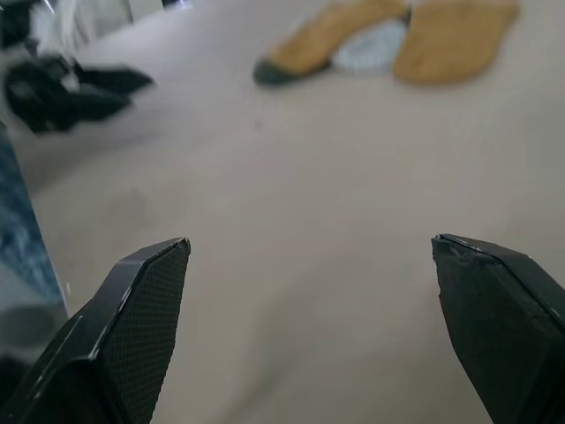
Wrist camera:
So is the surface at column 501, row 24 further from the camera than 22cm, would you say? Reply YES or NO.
YES
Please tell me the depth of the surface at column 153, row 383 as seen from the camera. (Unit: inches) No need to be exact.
Approximately 3in
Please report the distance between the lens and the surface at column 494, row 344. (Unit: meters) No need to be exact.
Approximately 0.07m
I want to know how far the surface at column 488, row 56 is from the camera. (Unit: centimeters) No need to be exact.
Approximately 27cm
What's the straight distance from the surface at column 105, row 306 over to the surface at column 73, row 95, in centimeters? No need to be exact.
Approximately 28cm
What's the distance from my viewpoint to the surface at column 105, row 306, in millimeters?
Approximately 64mm
